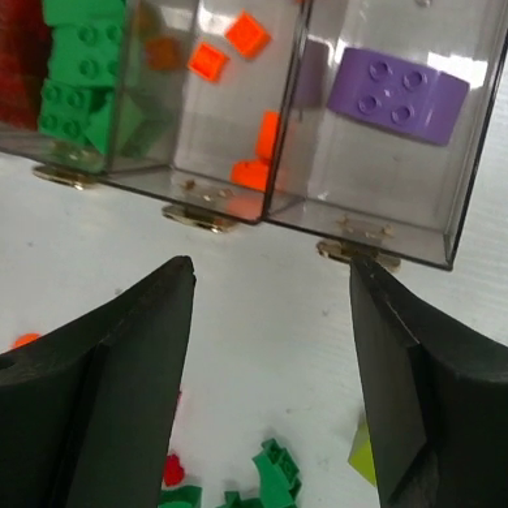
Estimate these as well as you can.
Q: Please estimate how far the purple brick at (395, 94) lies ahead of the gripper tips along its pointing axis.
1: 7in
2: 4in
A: 2
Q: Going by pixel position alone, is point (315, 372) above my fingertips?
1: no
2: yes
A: 1
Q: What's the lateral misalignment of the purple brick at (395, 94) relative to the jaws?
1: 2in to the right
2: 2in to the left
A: 1
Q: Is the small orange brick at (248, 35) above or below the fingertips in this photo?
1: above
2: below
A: 1
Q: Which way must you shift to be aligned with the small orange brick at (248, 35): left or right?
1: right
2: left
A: 2
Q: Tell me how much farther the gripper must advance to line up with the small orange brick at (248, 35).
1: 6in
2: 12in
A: 1
